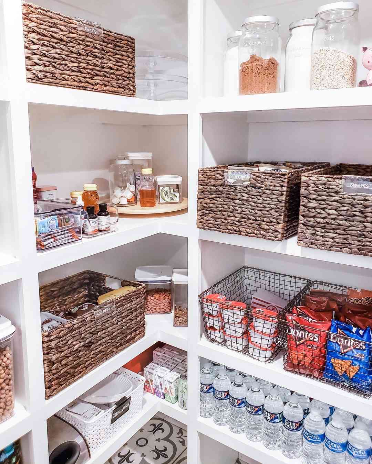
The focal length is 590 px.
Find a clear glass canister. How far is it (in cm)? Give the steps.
Location: (260, 55)
Edge pixels: (258, 92), (261, 15)
Span in the image = √((261 − 258)² + (92 − 15)²) = 77 px
True span ≈ 22.6 cm
Depth = focal length × true span ÷ span in the image = 590 × 22.6 ÷ 77 = 173.2 cm
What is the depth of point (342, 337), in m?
1.696
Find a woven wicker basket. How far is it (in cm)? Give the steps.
Location: (251, 202)
Edge pixels: (197, 205), (299, 200)
Span in the image = √((299 − 197)² + (205 − 200)²) = 102 px
True span ≈ 29.9 cm
Depth = focal length × true span ÷ span in the image = 590 × 29.9 ÷ 102 = 173.0 cm
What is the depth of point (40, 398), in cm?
165.5
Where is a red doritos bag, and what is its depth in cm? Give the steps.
Location: (306, 345)
Edge pixels: (302, 317), (310, 375)
Span in the image = √((310 − 302)² + (375 − 317)²) = 59 px
True span ≈ 17.5 cm
Depth = focal length × true span ÷ span in the image = 590 × 17.5 ÷ 59 = 175.0 cm
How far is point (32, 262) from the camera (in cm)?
159.9
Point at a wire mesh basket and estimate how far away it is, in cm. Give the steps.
Location: (249, 310)
Edge pixels: (208, 339), (301, 277)
Span in the image = √((301 − 208)² + (339 − 277)²) = 112 px
True span ≈ 37.4 cm
Depth = focal length × true span ÷ span in the image = 590 × 37.4 ÷ 112 = 197.0 cm
